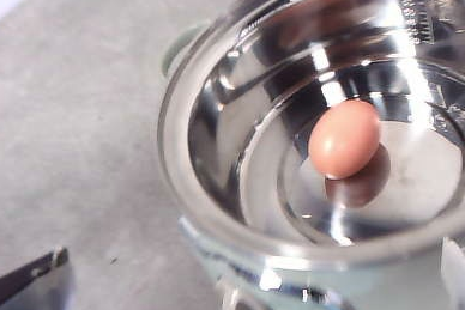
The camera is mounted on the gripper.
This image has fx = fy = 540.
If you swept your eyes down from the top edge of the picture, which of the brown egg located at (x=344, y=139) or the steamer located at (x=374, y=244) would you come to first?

The brown egg

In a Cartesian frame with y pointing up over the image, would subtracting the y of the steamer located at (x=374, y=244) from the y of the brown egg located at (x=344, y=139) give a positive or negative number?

Positive

